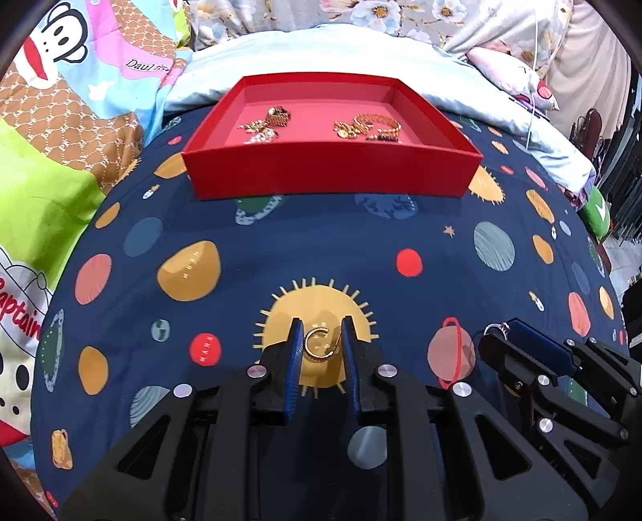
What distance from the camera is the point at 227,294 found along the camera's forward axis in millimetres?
144

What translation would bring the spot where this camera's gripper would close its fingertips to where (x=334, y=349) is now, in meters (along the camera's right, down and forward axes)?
(0.007, 0.014, -0.001)

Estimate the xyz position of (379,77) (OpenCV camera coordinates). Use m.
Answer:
(0.090, -0.282, 0.296)

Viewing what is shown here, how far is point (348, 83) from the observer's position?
0.305 meters

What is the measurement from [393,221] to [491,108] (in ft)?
1.451

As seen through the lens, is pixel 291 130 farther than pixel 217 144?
Yes

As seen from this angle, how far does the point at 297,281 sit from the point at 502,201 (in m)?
0.235

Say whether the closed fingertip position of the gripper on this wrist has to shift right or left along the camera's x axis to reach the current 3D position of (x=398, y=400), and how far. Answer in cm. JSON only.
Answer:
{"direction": "right", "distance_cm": 2.4}

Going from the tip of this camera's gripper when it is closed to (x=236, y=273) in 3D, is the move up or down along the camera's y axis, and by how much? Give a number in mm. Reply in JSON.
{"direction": "up", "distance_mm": 26}

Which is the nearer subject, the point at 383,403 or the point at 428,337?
the point at 383,403

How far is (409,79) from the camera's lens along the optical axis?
35.8 centimetres

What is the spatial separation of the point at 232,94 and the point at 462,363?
35.9 centimetres

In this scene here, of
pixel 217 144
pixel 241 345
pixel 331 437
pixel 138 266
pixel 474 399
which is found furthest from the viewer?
pixel 217 144

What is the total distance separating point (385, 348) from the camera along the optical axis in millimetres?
131

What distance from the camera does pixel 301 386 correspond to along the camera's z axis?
0.385 ft

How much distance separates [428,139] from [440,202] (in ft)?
0.347

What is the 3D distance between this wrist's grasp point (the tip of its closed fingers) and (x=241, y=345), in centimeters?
4.7

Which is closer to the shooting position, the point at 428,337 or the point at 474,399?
the point at 474,399

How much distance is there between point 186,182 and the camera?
0.205m

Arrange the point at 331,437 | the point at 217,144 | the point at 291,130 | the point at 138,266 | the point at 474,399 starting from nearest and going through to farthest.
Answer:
1. the point at 474,399
2. the point at 331,437
3. the point at 138,266
4. the point at 217,144
5. the point at 291,130

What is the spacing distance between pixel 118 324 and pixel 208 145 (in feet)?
0.561

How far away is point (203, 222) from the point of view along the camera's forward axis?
6.93 inches

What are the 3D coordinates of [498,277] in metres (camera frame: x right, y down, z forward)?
(0.140, 0.013, 0.159)

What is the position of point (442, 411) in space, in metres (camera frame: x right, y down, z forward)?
(0.039, 0.049, 0.061)

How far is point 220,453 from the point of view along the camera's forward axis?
3.9 cm

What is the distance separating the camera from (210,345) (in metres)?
0.126

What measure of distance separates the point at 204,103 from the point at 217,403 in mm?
420
